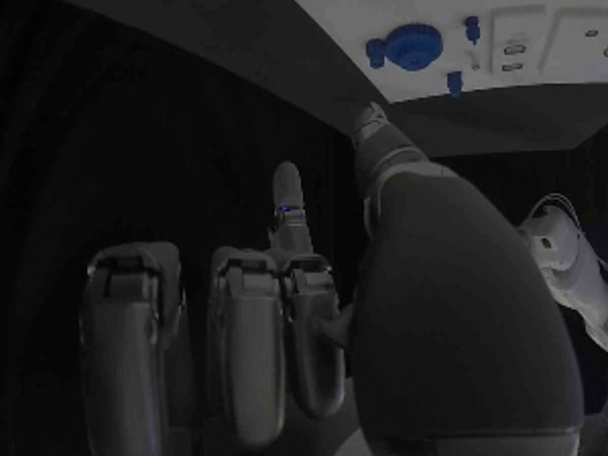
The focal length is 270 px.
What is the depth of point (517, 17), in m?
0.191
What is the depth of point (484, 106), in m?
0.423
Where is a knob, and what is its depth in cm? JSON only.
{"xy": [407, 47], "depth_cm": 24.7}
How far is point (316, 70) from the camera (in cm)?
32.6
